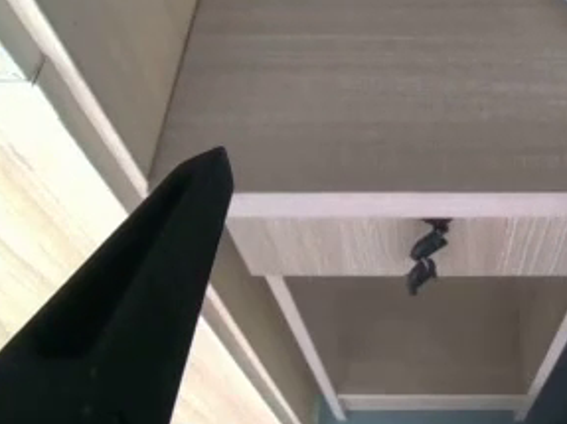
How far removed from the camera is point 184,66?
0.45 metres

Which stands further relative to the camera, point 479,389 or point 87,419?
point 479,389

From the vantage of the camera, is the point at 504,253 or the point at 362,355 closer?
the point at 504,253

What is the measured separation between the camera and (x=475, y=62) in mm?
418

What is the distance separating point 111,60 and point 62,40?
1.88 inches

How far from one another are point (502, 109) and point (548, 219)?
0.261ft

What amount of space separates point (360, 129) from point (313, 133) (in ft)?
0.10

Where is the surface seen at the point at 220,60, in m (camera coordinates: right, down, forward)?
(-0.041, -0.100, 0.451)

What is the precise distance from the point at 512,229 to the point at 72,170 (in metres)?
0.27

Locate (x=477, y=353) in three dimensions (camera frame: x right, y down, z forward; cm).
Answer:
(26.6, 20.0, 88.7)

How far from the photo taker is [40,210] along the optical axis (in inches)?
15.96

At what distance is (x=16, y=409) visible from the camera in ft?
0.27

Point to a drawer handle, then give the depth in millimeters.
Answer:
[425, 253], 406 millimeters

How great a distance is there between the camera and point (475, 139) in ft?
1.26

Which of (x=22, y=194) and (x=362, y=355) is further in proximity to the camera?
(x=362, y=355)

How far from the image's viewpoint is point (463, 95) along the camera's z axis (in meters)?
0.40

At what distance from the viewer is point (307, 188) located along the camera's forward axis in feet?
1.27

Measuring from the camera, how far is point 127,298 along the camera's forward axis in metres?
0.10
